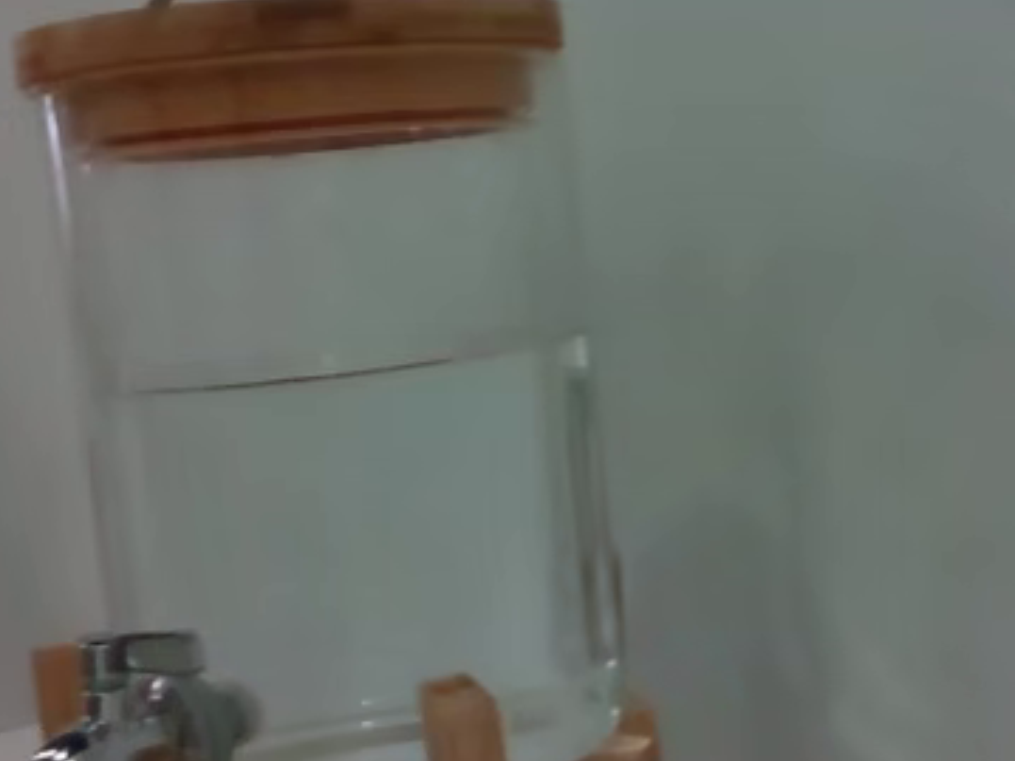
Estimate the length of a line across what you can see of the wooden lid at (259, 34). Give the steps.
Actual size ~ 14.3 cm
Endpoints: (19, 55), (557, 10)
Apparent size = sqrt((557 - 19)**2 + (55 - 10)**2) = 540 px
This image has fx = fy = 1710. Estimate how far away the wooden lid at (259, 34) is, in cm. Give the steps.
Depth = focal length * actual size / apparent size = 1710 * 14.3 / 540 = 45.3 cm
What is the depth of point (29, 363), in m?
1.005
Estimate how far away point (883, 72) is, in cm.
54.0
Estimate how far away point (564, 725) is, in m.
0.489
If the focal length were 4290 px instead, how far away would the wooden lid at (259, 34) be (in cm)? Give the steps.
Depth = focal length * actual size / apparent size = 4290 * 14.3 / 540 = 113.6 cm
